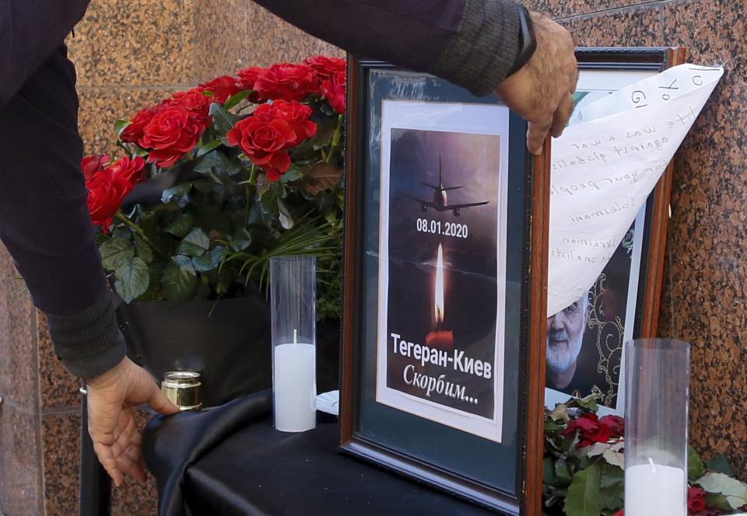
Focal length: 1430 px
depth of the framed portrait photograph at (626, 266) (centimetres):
168.5
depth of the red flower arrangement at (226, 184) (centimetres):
196.4
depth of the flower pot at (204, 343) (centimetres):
194.0
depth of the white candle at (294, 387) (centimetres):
174.9
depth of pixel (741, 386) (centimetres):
159.0
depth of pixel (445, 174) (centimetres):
156.1
